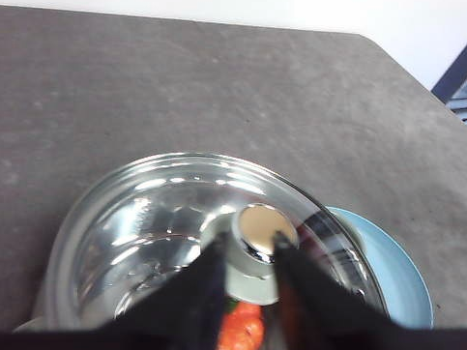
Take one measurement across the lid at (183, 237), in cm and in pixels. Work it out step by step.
True size ≈ 22.7 cm
Edge pixels: (54, 245), (347, 228)
Apparent size = sqrt((347 - 54)^2 + (245 - 228)^2) = 293 px
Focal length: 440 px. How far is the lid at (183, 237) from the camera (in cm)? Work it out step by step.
Distance = focal length * true size / apparent size = 440 * 22.7 / 293 = 34.1 cm
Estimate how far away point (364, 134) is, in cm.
77.5
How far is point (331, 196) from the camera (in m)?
0.625
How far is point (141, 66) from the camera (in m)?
0.676
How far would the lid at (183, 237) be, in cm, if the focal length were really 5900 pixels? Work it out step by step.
Distance = focal length * true size / apparent size = 5900 * 22.7 / 293 = 457.1 cm
